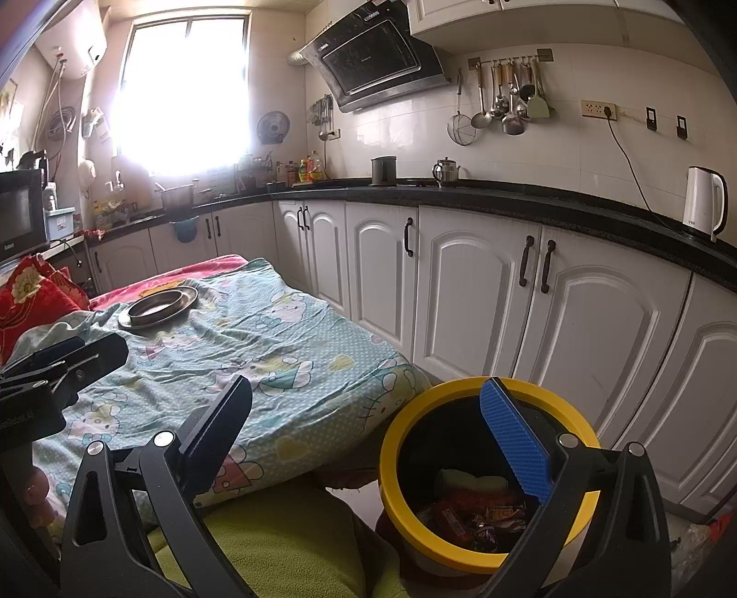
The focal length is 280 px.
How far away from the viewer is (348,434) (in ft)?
0.888

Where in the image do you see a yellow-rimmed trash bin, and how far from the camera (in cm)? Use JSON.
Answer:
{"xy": [461, 400], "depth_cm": 36.3}

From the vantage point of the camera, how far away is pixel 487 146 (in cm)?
107.5

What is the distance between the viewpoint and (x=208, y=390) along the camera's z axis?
11.44 inches

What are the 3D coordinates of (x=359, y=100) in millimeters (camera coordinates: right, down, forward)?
(-40, -1291, 1475)

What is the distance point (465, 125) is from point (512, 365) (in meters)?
1.077

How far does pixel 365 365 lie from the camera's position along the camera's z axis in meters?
0.342

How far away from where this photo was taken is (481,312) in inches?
29.98

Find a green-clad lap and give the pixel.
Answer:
(286, 543)

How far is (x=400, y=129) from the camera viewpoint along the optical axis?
4.645 ft

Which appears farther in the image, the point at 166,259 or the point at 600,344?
the point at 166,259

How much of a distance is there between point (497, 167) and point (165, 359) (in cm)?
135.6

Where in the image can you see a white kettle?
[703,203]

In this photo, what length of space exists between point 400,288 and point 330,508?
0.819m

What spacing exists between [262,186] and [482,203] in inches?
74.07

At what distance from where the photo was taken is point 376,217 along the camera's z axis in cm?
100.0

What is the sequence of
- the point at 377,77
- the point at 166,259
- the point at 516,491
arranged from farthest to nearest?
1. the point at 166,259
2. the point at 377,77
3. the point at 516,491

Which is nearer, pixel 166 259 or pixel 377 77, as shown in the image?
pixel 377 77

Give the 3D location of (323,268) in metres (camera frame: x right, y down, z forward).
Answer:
(-0.223, -0.171, 1.445)

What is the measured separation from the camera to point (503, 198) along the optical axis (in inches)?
23.18
